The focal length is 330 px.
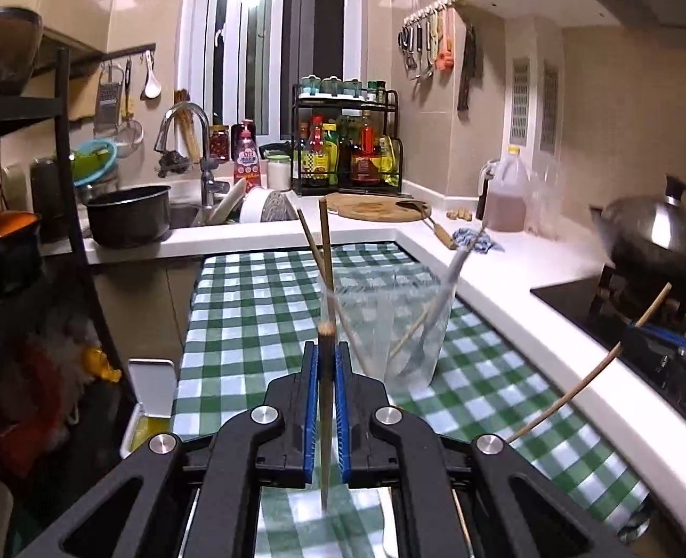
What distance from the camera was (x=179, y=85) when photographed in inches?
40.29

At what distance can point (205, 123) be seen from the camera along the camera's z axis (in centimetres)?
94.6

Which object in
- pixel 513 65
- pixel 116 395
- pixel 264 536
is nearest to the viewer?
pixel 264 536

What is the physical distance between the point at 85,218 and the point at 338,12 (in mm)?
1288

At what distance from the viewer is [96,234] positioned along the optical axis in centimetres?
58.1

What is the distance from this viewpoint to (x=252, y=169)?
113.7 cm

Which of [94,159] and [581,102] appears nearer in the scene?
[581,102]

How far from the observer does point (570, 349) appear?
14.71 inches

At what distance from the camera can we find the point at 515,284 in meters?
0.56

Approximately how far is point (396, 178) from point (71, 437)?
134.3 cm

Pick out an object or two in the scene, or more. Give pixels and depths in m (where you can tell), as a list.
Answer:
- wooden chopstick (325, 391)
- clear plastic cup (391, 327)
- white spoon (388, 541): 0.211 m
- green checked cloth (247, 327): 0.499 m

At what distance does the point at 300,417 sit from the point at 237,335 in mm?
430

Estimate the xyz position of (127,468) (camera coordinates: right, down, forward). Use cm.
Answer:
(-4.6, 4.2, 5.1)

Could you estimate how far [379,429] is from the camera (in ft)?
0.24

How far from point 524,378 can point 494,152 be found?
2.648ft

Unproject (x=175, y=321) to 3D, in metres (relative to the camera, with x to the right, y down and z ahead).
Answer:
(-0.441, 0.115, 0.780)

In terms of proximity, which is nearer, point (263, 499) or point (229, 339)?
point (263, 499)

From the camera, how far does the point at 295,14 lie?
1.04 m
